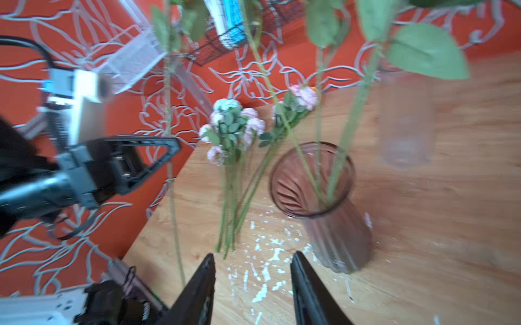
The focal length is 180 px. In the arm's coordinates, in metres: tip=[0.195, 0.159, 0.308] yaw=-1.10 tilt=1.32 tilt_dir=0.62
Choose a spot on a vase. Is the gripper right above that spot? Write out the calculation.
Vase: pixel (337, 229)
Where the gripper would land: below the picture
Offset right in the picture ≈ 0.032 m
Offset up in the picture ≈ 0.077 m
Picture right, in the arm's axes = (cos(yaw), sin(yaw)) = (cos(-1.10), sin(-1.10)) = (0.454, -0.891)
Picture up, in the arm's axes = (-sin(yaw), cos(yaw)) = (0.891, 0.454)
Move = offset right * picture right + offset up * picture up = 0.032 * (0.454, -0.891) + 0.077 * (0.891, 0.454) = (0.083, 0.006) m
Goal = tip + move = (0.195, 0.159) + (0.083, 0.006) = (0.278, 0.165) m
Length of the move = sqrt(0.083^2 + 0.006^2) = 0.083 m
Lined up (within 0.02 m)? 0.083 >= 0.02, so no
